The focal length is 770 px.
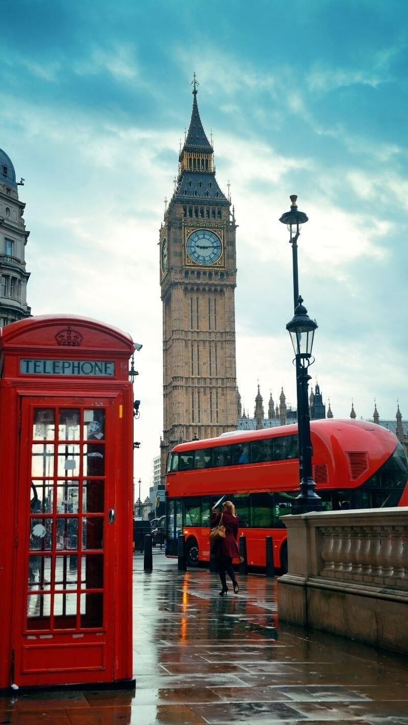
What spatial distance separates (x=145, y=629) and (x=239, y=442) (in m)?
12.3

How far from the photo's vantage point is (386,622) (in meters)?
7.50

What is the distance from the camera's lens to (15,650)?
215 inches

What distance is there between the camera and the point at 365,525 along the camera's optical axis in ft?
26.5

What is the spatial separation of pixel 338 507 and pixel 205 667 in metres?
11.3

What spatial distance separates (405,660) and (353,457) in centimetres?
1067

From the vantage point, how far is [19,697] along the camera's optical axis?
5316 millimetres

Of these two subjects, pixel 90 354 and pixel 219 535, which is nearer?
pixel 90 354

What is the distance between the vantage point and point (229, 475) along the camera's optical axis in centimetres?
2152

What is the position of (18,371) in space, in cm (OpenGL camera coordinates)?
(-140, -7, -584)

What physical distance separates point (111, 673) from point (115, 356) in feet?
7.71

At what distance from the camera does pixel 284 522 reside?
33.4 ft

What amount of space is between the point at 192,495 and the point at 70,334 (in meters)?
18.0

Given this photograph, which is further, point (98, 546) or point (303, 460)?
point (303, 460)

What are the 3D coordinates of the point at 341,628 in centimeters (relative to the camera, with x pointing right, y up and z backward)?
(150, -291, -845)

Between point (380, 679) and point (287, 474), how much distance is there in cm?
1284

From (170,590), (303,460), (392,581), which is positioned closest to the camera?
(392,581)

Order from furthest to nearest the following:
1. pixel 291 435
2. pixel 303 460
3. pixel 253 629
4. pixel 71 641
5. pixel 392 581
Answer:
pixel 291 435 → pixel 303 460 → pixel 253 629 → pixel 392 581 → pixel 71 641

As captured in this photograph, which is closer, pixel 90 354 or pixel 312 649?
pixel 90 354

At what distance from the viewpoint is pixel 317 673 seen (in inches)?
250

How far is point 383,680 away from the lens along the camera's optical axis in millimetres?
6102

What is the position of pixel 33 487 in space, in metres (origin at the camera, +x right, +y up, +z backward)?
(-1.25, -0.92, -5.68)

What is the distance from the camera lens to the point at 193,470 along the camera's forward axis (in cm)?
2350
